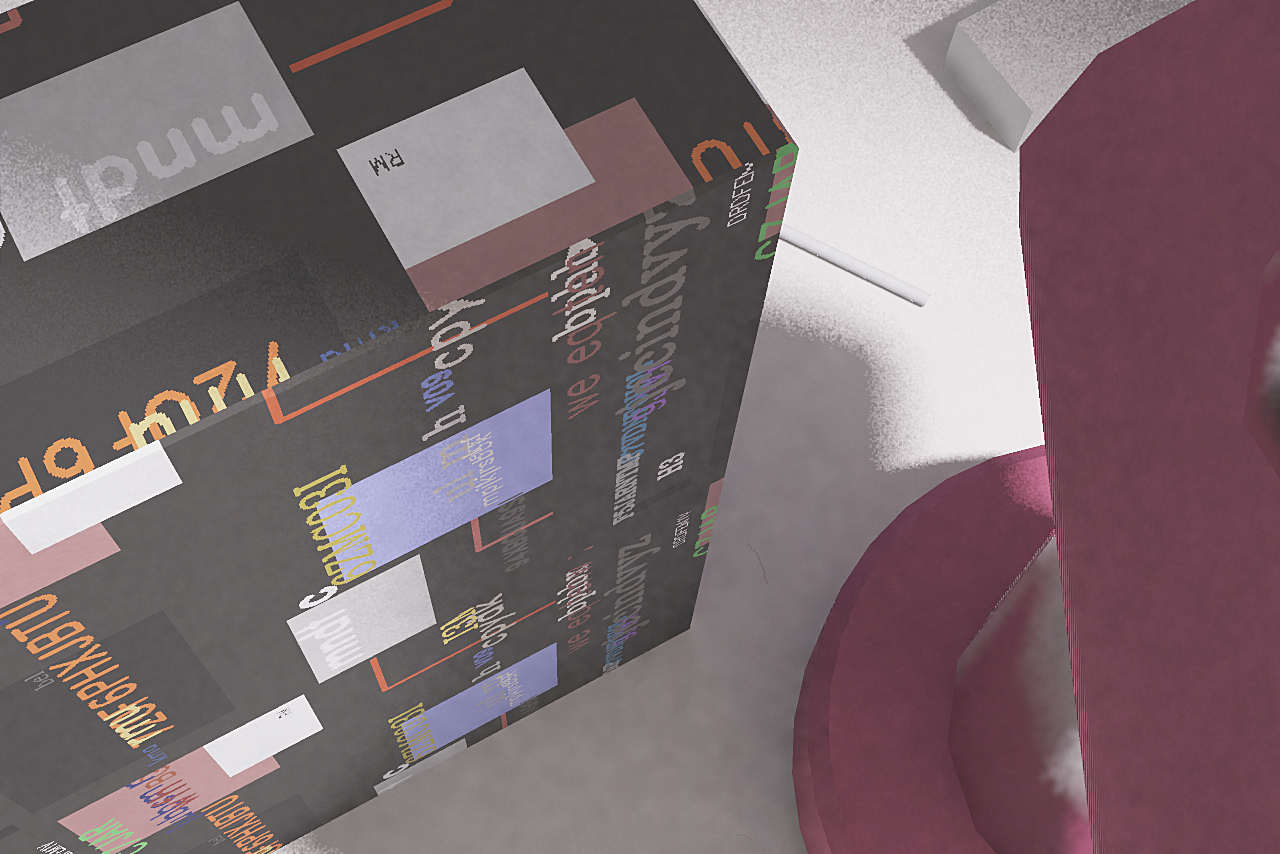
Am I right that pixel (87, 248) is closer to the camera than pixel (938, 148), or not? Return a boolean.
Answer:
True
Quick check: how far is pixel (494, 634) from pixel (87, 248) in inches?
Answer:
A straight line from pixel (494, 634) to pixel (87, 248) would be 5.6 in long.
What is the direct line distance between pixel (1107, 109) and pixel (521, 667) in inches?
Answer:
distance from pixel (1107, 109) to pixel (521, 667) is roughly 7.0 in
